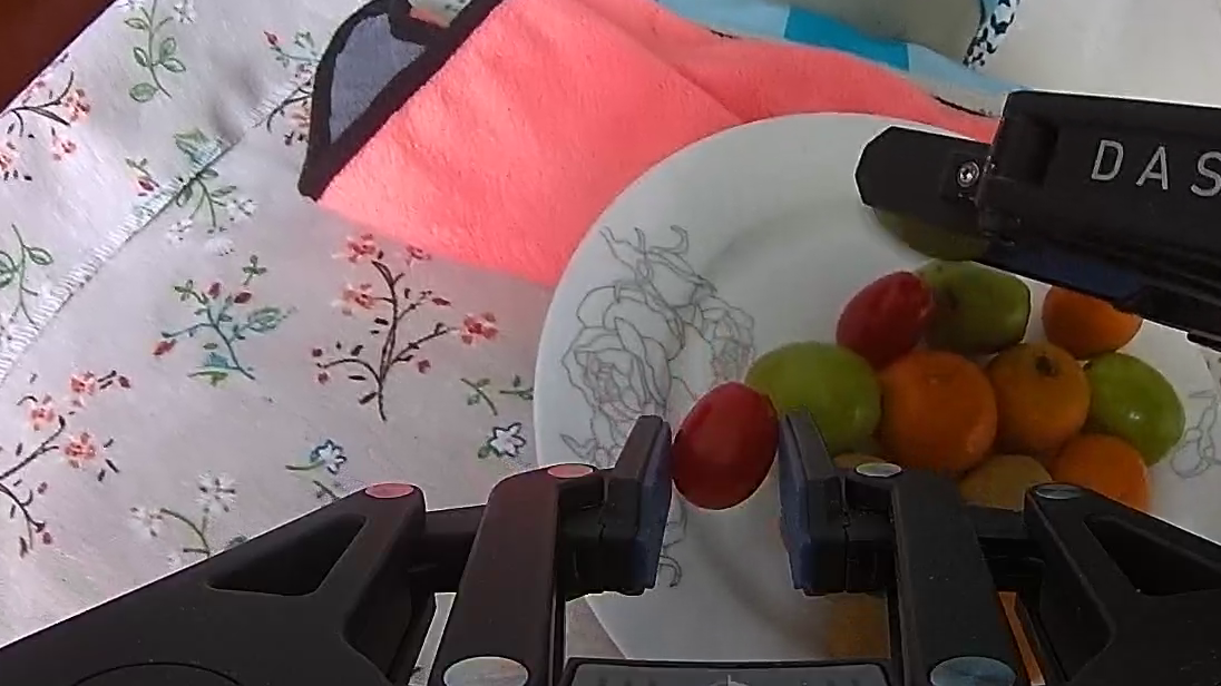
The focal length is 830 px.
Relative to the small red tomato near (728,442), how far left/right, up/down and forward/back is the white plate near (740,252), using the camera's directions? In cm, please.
right: 0.3 cm / up: 3.0 cm / forward: 9.9 cm

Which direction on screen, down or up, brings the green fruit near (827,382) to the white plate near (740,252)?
up

